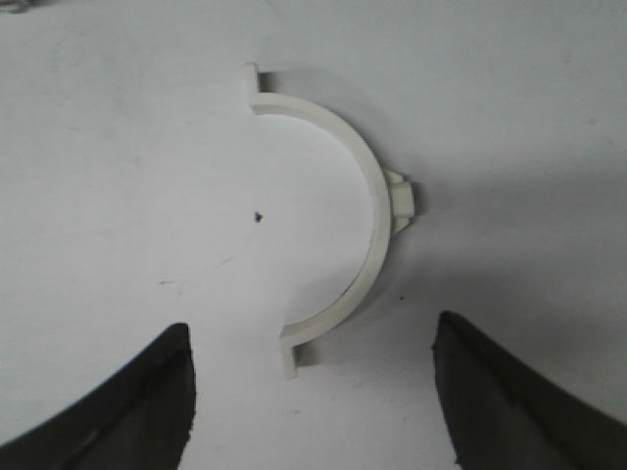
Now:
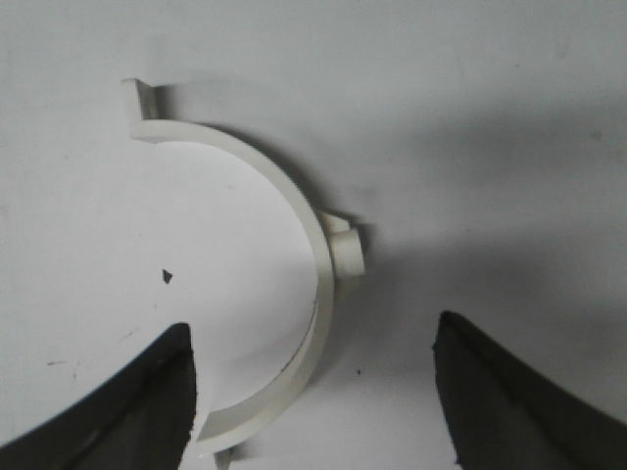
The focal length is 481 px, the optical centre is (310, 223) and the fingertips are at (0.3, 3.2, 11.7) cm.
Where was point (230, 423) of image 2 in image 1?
[304, 327]
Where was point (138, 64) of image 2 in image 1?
[251, 54]
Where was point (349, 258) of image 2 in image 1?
[403, 203]
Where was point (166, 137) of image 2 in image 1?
[272, 107]
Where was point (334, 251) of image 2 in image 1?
[392, 196]
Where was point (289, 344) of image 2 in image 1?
[349, 273]
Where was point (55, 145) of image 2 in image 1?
[182, 113]
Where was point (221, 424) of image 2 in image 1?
[296, 328]
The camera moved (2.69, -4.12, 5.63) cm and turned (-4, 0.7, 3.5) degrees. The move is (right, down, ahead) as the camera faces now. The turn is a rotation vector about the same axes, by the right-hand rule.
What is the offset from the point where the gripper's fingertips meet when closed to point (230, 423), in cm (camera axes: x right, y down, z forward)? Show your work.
Match in image 1: (304, 327)
Lens distortion: small
Without the rotation = (304, 327) rotated by (4, -0.7, -3.5) degrees = (303, 293)
Parallax in y = 293 − 423 = -130 px
Pixels from centre = 293 − 223 = 70 px
Depth = (focal length × move down − pixels from centre × move ahead) / parallax = (481 × (-4.12) − 70 × 5.63) / (-130) = (-1981.72 − 394.1) / (-130) = -2375.82 / (-130) = 18.3 cm
Right of the camera = (x − centre x) × depth / focal length = (230 − 310) × 18.3 / 481 = -3.0 cm
Down from the camera = (y − centre y) × depth / focal length = (423 − 223) × 18.3 / 481 = 7.6 cm
From the fingertips = (right, down, depth) − fingertips = (-3.0, 7.6, 18.3) − (0.3, 3.2, 11.7) = (-3.3, 4.4, 6.6) cm
Between the fingers? no
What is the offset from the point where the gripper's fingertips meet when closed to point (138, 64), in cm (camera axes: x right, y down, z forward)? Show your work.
Match in image 1: (251, 54)
Lens distortion: small
Without the rotation = (251, 54) rotated by (4, -0.7, -3.5) degrees = (232, 19)
Parallax in x = 232 − 138 = 94 px
Pixels from centre = 232 − 310 = -78 px
Depth = (focal length × move right − pixels from centre × move ahead) / parallax = (481 × 2.69 − (-78) × 5.63) / 94 = (1293.89 − (-439.14)) / 94 = 1733.03 / 94 = 18.4 cm
Right of the camera = (x − centre x) × depth / focal length = (138 − 310) × 18.4 / 481 = -6.6 cm
Down from the camera = (y − centre y) × depth / focal length = (64 − 223) × 18.4 / 481 = -6.1 cm
From the fingertips = (right, down, depth) − fingertips = (-6.6, -6.1, 18.4) − (0.3, 3.2, 11.7) = (-6.9, -9.3, 6.7) cm
Between the fingers? no
